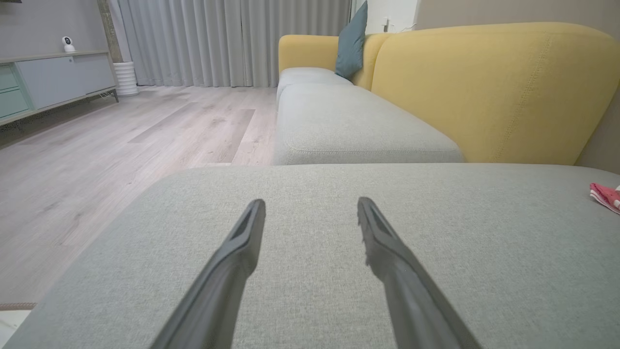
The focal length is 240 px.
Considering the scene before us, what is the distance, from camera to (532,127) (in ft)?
1.95

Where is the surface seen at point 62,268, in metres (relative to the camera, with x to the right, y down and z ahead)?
(-0.731, 0.248, 0.659)

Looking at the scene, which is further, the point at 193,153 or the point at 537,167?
the point at 193,153

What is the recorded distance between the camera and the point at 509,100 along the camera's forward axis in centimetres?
59.6

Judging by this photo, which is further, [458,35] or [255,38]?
[255,38]

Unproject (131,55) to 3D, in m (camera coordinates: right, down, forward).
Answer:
(-2.483, -1.803, 3.170)

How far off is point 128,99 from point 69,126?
98.9cm

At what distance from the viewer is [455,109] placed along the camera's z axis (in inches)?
30.71

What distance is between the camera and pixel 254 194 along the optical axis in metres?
0.37

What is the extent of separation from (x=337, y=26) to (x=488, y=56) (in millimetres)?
3194

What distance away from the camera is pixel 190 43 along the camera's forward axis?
3162 millimetres

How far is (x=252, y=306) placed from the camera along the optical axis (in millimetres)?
213

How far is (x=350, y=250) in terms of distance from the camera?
0.879ft

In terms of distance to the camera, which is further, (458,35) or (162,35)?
(162,35)

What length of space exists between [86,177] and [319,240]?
4.527 feet

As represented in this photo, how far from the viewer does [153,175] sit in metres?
1.14

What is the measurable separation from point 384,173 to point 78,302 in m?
0.45
